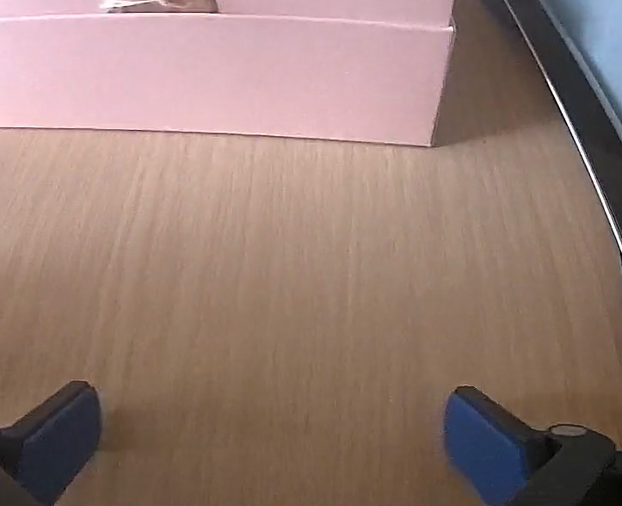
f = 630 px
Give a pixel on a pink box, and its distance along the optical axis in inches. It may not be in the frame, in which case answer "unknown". (188, 77), 8.6 inches
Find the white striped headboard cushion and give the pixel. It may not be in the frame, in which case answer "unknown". unknown
